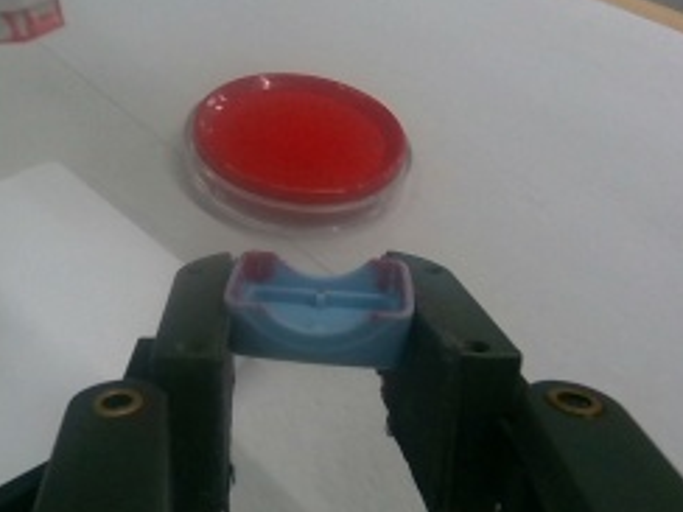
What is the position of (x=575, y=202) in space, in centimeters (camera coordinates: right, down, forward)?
(8.3, -1.9, 23.6)

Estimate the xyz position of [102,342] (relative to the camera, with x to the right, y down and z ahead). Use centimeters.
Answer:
(-6.0, 2.2, 14.5)

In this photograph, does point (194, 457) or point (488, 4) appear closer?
point (194, 457)

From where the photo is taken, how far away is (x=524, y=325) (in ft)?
0.613

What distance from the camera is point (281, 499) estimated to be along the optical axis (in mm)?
135

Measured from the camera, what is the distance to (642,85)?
313mm

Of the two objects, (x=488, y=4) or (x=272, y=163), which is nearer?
(x=272, y=163)

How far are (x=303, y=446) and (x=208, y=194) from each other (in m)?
0.095

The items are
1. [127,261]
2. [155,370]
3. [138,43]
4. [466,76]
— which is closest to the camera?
[155,370]

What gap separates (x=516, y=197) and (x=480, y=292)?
5.5 cm

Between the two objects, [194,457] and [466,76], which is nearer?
[194,457]

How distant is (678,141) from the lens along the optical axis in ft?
0.921

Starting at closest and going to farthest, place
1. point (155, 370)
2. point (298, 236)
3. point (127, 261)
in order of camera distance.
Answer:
point (155, 370), point (127, 261), point (298, 236)

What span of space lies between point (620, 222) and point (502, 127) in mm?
63

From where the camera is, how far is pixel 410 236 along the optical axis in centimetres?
20.7

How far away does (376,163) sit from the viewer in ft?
0.692

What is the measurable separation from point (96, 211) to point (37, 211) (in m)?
0.018

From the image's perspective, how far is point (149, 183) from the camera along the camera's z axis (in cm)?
20.3

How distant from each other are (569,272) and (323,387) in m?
0.096

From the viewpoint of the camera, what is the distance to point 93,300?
15.3cm

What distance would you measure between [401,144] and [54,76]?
0.146 m

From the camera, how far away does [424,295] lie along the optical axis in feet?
0.289

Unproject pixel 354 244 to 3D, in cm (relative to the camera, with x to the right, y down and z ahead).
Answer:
(0.3, -0.3, 19.9)
